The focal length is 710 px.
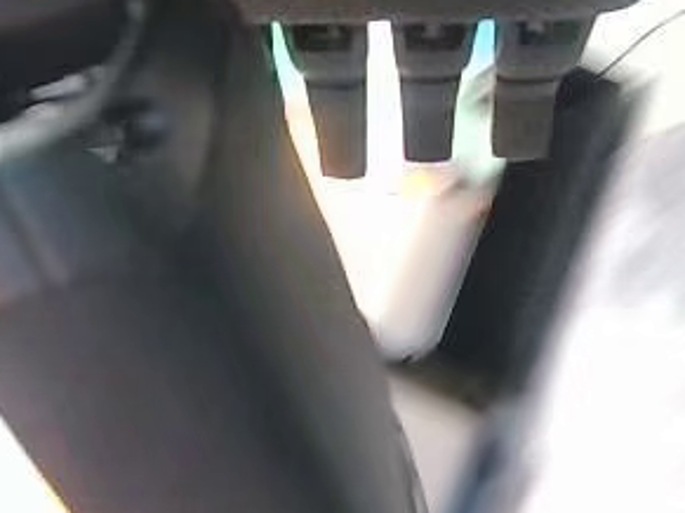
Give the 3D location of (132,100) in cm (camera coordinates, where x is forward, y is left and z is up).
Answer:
(4.5, 1.3, 1.0)

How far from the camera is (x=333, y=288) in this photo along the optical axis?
6.7cm

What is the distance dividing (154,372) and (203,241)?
0.039 ft

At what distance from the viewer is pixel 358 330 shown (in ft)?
0.247

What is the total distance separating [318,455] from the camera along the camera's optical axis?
66mm

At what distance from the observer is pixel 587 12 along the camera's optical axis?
76 millimetres

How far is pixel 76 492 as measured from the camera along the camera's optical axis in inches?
2.44

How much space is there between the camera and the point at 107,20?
0.046 m

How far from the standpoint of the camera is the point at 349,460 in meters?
0.070

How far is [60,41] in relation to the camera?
47 mm

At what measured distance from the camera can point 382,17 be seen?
80 mm

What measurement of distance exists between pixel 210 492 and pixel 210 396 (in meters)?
0.013

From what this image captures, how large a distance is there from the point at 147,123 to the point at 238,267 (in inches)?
0.49

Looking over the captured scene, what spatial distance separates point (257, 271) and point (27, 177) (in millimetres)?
17

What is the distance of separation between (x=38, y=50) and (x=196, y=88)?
11 millimetres

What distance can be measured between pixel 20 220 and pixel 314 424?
31 millimetres

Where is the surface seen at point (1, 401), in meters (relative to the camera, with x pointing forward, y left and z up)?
(0.054, 0.025, -0.011)

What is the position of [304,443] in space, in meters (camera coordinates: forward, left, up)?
(0.064, 0.003, -0.017)
